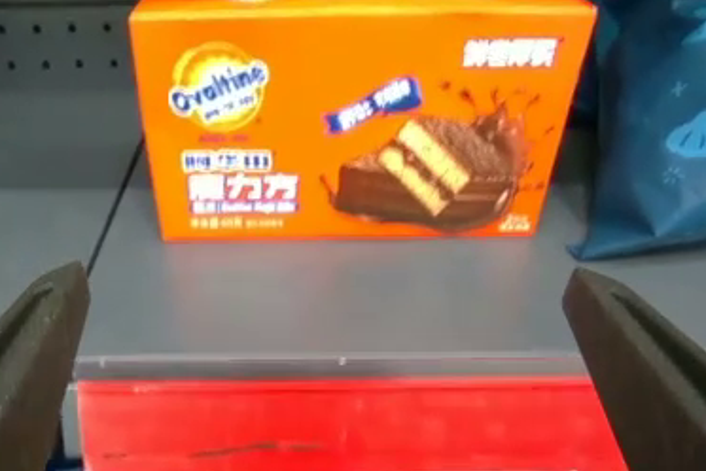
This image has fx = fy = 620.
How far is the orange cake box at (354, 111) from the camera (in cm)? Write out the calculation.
True size ≈ 17.5 cm
Opposite edges: (142, 114), (566, 109)
Size in pixels = √((566 − 142)² + (114 − 109)²) = 424 px
Depth = focal length × true size / size in pixels = 620 × 17.5 / 424 = 25.6 cm
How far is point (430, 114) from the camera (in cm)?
25.5
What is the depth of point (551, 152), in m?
0.26
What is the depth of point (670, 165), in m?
0.26
